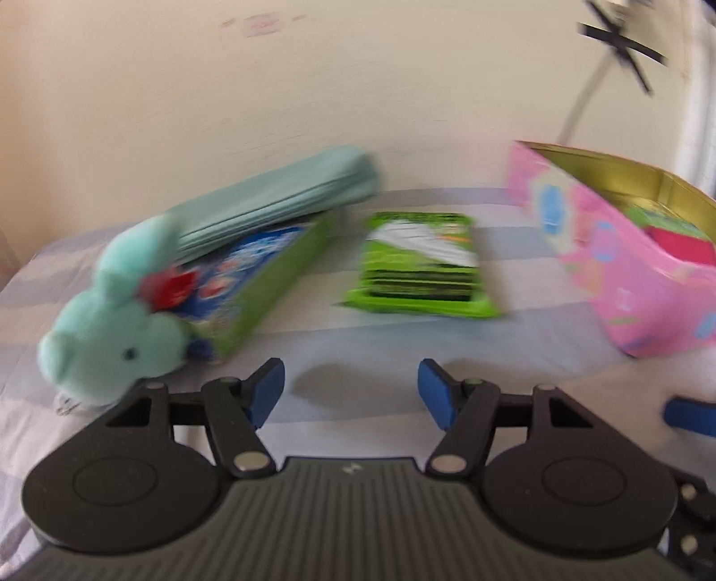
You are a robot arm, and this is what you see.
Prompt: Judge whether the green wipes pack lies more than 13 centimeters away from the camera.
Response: yes

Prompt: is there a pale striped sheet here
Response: yes

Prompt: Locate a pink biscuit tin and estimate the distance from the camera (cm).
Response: <627, 272>, 14.7 centimeters

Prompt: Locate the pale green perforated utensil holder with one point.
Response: I don't see a pale green perforated utensil holder.

